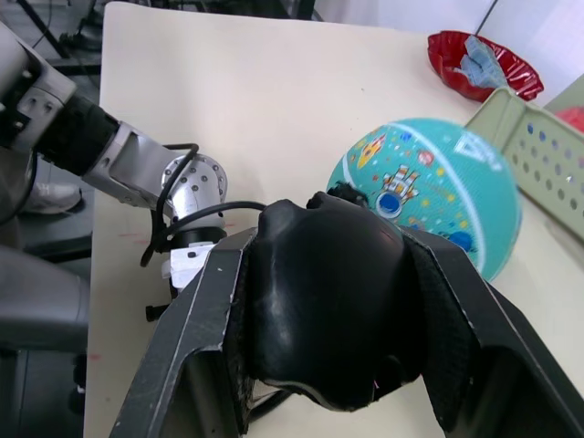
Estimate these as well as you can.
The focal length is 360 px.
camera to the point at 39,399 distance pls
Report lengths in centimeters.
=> 87.4 centimeters.
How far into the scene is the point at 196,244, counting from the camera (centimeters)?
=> 28.4 centimeters.
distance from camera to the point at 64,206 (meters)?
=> 1.168 meters.
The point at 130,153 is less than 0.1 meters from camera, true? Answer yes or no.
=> No.
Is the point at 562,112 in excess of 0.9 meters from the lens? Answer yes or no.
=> No.
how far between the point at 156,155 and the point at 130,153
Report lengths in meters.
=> 0.021 meters.
